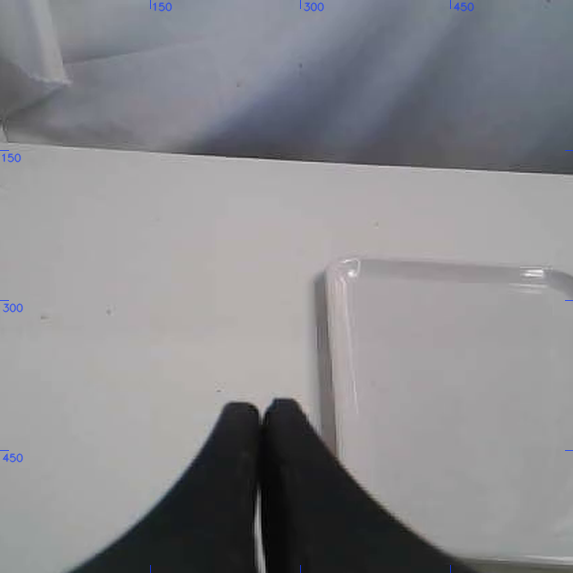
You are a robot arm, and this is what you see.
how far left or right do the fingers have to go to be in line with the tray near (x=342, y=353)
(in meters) 0.053 meters right
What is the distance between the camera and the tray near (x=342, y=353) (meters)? 0.425 meters
